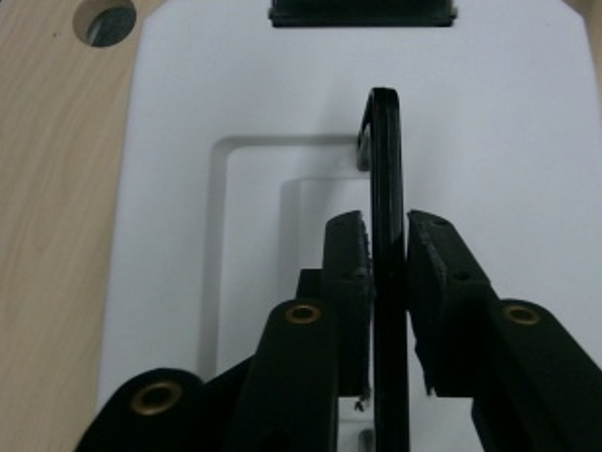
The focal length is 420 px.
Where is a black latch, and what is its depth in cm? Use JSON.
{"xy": [306, 4], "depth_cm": 14.8}
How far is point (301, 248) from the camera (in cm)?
13.7
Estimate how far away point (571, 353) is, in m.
0.06
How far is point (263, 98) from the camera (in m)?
0.15
